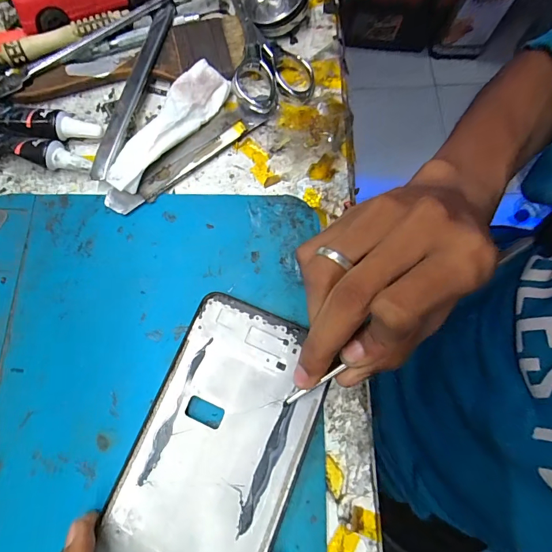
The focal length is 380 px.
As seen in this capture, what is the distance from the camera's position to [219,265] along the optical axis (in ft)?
0.667

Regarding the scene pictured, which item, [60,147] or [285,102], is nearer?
[60,147]

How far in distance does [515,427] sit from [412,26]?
49.40 inches

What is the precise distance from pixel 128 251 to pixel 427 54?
1376 mm

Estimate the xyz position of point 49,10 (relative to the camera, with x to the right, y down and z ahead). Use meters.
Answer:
(-0.141, -0.166, 0.215)

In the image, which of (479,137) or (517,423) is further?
(517,423)

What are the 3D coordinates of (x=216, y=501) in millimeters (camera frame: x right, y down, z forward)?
(-27, 98, 170)

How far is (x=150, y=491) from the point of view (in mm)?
170

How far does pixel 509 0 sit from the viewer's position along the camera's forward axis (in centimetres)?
111.6

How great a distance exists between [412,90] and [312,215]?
128.3cm

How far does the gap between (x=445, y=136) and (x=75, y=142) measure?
4.448 feet

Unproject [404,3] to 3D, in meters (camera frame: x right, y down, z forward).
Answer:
(0.359, -0.771, 1.078)

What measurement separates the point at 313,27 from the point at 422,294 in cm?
20.2

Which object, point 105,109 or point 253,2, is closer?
point 105,109

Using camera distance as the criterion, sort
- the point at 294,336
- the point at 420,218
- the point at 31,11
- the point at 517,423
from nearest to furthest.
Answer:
the point at 420,218, the point at 294,336, the point at 31,11, the point at 517,423

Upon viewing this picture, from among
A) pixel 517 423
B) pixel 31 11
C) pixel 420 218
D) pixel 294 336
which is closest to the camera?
pixel 420 218

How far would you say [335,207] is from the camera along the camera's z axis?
21.6 cm

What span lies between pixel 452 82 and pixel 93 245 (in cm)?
140.5

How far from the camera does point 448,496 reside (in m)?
0.389

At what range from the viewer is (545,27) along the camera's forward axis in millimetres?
1311

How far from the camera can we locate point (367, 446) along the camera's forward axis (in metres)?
0.186

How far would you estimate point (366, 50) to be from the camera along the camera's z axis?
1.217m

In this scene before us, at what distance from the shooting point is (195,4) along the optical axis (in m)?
0.254
